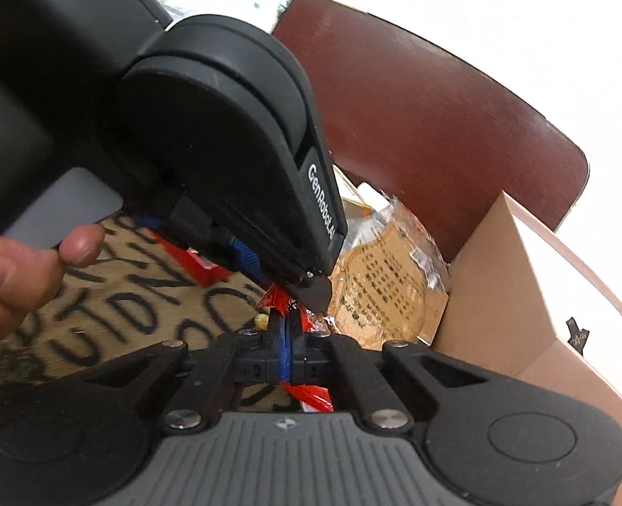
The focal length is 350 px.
Find the distance between the point at x=384, y=452 and the camera. Report lengths in cm.
=> 5.0 cm
How far does the camera sit from the point at x=211, y=383? Report lengths in cm.
=> 7.0 cm
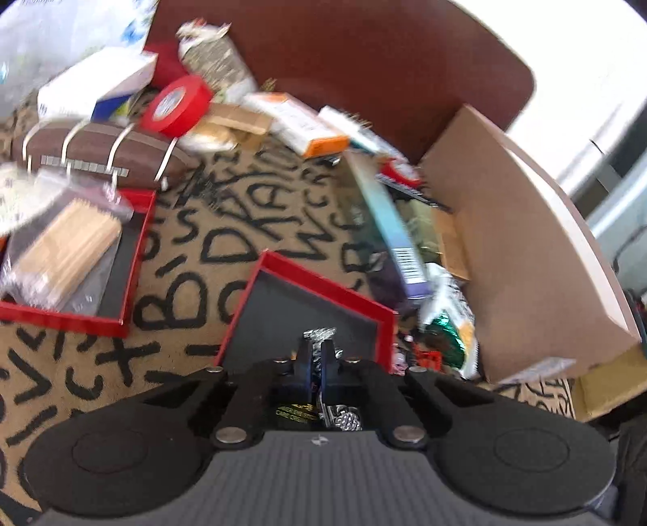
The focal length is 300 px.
Find the distance between the point at x=480, y=314 and the camera. Report lengths in cm.
=> 23.5 cm
How far does the camera sit from the point at x=393, y=231? Report lengths in cm.
=> 21.1 cm
